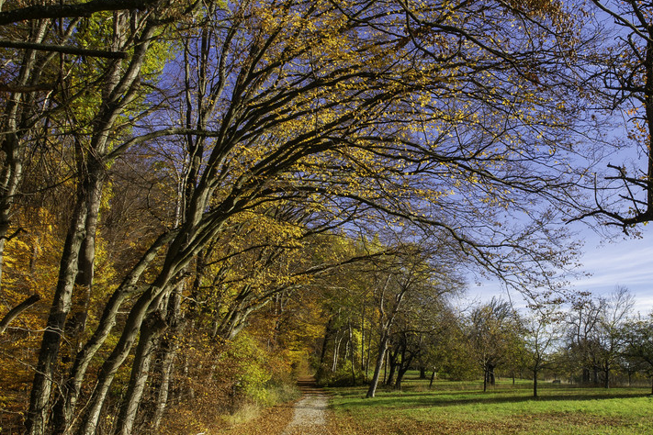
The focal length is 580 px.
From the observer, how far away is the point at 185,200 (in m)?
14.2

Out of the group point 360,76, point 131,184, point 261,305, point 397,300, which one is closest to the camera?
point 360,76

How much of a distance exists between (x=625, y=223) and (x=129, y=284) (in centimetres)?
982

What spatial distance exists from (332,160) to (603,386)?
172 feet

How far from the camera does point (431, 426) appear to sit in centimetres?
2008

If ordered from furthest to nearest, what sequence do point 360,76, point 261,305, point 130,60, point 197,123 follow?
1. point 261,305
2. point 197,123
3. point 130,60
4. point 360,76

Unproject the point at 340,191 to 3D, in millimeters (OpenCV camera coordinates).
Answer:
(393, -586, 11890)

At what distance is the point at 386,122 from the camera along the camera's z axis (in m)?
10.2

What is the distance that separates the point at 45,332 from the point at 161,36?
18.3 feet

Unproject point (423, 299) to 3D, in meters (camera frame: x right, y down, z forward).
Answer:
(5.76, 4.42, 33.02)

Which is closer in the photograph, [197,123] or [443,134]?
[443,134]

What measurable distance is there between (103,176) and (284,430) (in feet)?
39.8

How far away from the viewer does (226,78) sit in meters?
13.5

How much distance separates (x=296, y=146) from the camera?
11093 mm

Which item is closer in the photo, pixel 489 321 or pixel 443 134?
pixel 443 134

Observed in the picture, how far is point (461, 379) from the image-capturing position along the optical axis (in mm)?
57357

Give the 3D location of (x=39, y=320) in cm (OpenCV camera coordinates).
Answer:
(-845, 292, 2062)

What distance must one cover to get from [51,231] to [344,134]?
47.2 feet

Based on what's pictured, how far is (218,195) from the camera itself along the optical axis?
1700cm

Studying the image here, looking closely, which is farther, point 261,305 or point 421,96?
point 261,305

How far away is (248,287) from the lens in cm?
2389

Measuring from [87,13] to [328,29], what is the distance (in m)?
4.86

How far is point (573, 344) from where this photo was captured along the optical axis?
5220cm
